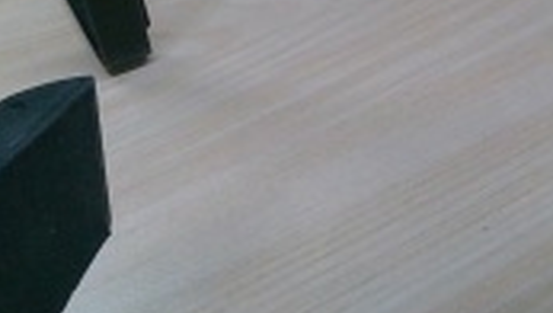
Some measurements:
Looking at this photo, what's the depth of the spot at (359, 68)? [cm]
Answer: 19.1 centimetres
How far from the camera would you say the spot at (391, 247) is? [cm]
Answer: 15.5 centimetres
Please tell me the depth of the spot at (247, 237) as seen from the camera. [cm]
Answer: 15.9 centimetres
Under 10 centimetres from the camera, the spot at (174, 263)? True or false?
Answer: false
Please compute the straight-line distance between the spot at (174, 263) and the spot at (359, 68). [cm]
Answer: 7.4 centimetres
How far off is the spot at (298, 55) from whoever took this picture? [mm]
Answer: 197 millimetres
